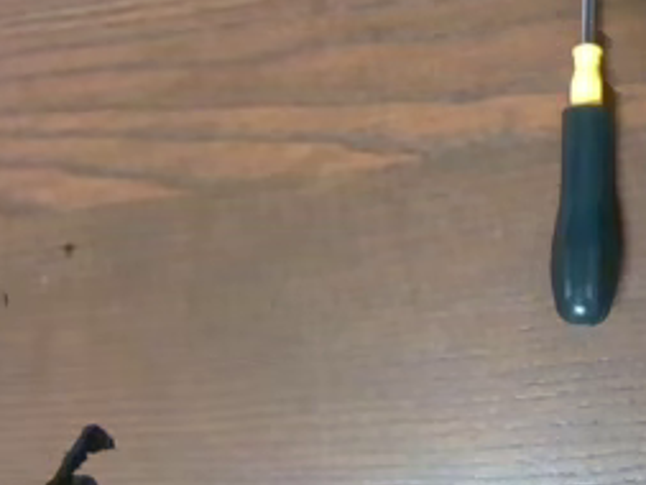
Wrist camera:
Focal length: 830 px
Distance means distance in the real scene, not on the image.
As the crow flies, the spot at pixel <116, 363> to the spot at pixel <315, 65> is 148 millimetres.
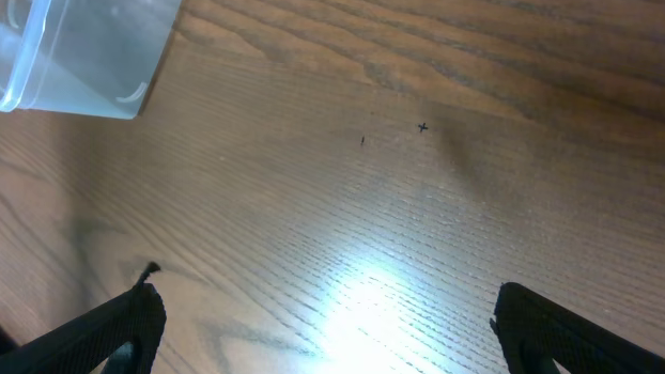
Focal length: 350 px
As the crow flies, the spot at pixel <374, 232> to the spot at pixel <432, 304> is 53 millimetres.
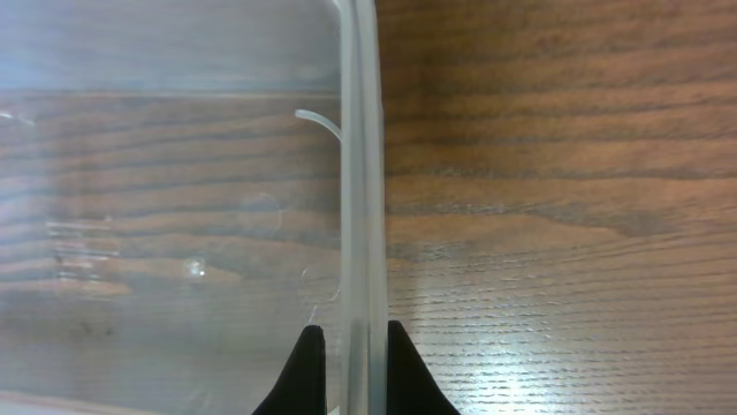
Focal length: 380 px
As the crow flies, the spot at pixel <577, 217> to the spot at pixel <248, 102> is 147 millimetres.
